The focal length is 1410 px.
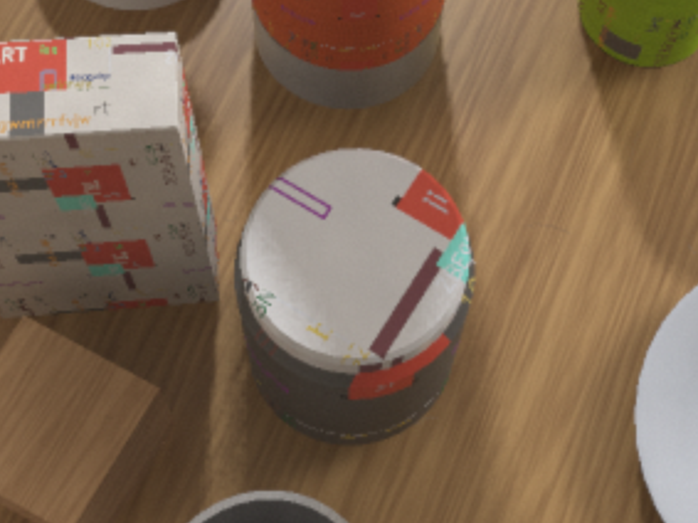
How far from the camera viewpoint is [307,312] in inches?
19.43

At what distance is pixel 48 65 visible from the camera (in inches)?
18.01

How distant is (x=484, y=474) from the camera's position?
1.965 feet

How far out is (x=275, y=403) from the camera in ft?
1.91

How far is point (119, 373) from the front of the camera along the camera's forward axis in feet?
1.80

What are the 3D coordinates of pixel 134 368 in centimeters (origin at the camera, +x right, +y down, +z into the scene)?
(-9.0, 4.4, 61.3)

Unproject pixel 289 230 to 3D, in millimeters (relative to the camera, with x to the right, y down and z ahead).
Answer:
(-21, -11, 503)

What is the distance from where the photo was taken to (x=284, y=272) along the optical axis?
498mm

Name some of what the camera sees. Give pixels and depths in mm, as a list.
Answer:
- cube [57, 435]: 543 mm
- jar [353, 294]: 496 mm

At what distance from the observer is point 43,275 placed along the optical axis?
571mm

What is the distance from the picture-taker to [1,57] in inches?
18.04
